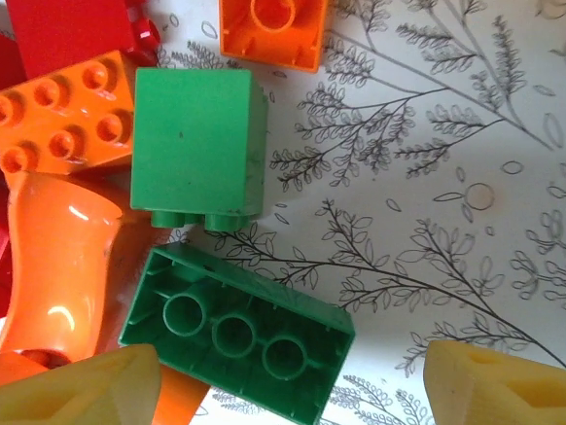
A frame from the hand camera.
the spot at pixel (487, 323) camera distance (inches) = 5
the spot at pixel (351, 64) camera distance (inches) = 5
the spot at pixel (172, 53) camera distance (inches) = 5
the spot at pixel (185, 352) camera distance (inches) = 4
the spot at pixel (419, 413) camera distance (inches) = 5
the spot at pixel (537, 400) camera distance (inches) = 3
